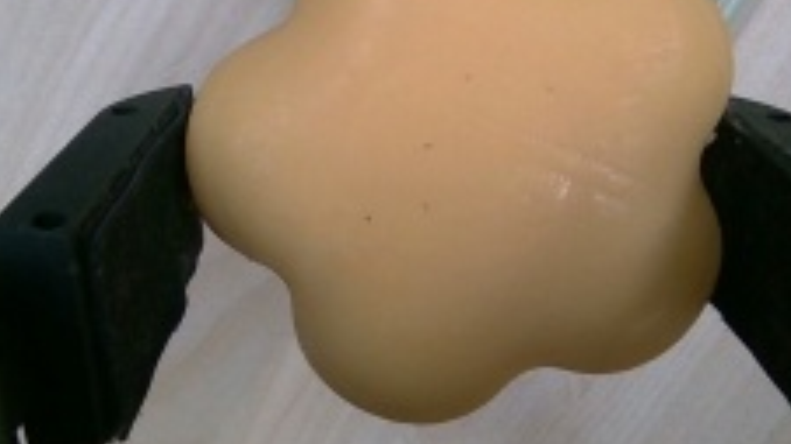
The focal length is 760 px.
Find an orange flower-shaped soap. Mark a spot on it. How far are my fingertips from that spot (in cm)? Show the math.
Where the fingertips would meet: at (463, 157), depth ~ 11.2 cm
Orange flower-shaped soap: at (449, 134), depth ~ 7.4 cm
Forward = object depth - fingertip depth = 7.4 - 11.2 = -3.8 cm
Right of the fingertips ~ -0.5 cm
Down from the fingertips ~ -0.3 cm
Total distance = sqrt(forward**2 + right**2 + down**2) = sqrt((-3.8)**2 + (-0.5)**2 + (-0.3)**2) = 3.8 cm
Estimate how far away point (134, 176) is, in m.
0.078
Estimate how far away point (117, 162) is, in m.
0.079
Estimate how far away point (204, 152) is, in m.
0.081
